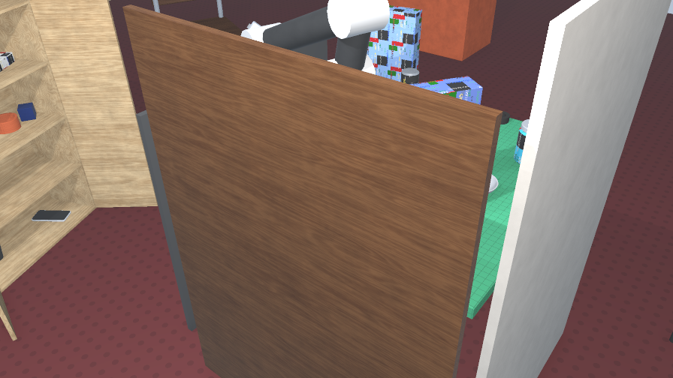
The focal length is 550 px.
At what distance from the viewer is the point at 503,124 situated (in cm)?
162.7

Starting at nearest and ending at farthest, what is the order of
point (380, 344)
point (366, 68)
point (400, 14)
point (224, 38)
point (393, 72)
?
1. point (224, 38)
2. point (380, 344)
3. point (366, 68)
4. point (400, 14)
5. point (393, 72)

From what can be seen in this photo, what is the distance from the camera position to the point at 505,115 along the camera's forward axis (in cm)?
163.9

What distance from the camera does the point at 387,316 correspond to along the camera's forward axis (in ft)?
3.53

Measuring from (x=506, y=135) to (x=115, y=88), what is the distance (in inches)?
61.37

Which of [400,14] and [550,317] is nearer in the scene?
[550,317]

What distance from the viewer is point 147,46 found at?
46.13 inches

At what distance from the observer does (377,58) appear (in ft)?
5.79

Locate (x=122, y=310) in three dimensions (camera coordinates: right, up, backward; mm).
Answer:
(-796, -453, -2042)

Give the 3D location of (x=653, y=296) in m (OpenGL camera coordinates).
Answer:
(1.192, -0.405, -2.066)

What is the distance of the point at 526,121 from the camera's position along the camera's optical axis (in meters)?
1.41

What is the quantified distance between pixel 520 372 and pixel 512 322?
16.16 inches

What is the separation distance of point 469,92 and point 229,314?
896 millimetres

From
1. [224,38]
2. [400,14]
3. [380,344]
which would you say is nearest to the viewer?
[224,38]

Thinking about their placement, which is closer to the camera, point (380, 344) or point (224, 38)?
point (224, 38)

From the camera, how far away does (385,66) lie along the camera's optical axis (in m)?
1.77

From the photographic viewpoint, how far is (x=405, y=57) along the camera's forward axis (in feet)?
5.63

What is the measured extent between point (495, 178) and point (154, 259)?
1.51 meters

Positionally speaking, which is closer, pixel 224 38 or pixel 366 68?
pixel 224 38

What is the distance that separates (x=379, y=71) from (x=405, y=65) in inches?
3.78

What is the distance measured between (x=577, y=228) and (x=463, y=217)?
654 mm

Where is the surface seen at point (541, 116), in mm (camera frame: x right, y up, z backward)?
(283, 100, -759)

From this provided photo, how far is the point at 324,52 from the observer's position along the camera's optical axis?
2.01m
